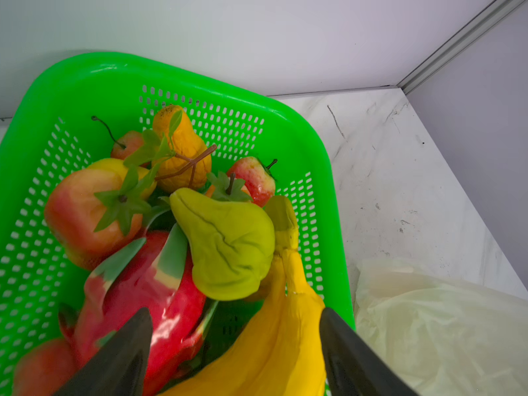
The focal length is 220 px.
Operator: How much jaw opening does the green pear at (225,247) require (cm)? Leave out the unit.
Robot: 5.9
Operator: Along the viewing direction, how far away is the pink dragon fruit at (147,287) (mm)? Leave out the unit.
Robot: 141
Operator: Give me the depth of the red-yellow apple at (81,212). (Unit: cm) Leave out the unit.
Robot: 13.9
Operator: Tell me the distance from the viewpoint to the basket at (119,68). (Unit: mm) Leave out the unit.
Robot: 195
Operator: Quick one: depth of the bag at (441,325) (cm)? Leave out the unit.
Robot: 17.8
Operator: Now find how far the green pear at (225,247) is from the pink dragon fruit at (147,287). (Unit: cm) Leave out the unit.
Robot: 5.5
